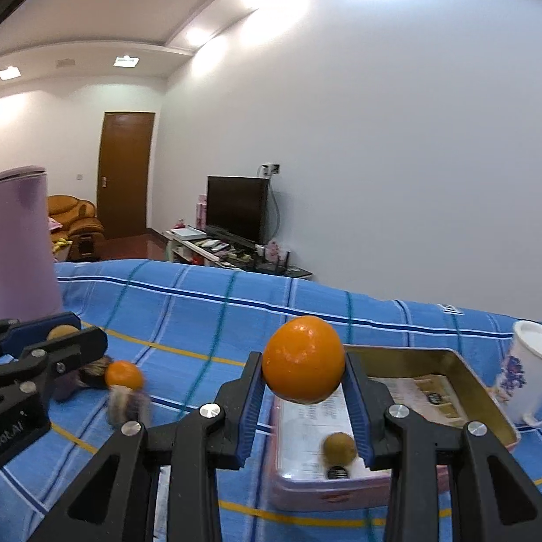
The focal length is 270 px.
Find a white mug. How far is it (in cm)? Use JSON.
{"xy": [518, 393], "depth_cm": 20.7}
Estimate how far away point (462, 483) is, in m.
0.05
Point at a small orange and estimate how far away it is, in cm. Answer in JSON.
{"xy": [304, 355], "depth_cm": 10.0}
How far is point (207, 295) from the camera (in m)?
0.33
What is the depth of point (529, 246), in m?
0.80
